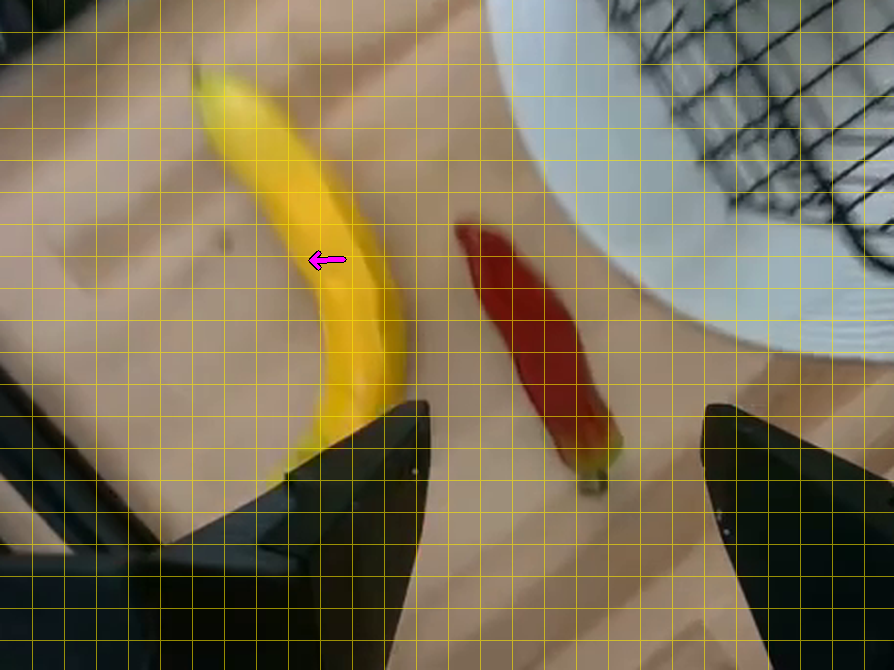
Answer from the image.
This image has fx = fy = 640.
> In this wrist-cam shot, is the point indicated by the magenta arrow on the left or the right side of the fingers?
Left
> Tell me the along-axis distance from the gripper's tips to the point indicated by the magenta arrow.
~16.2 centimetres
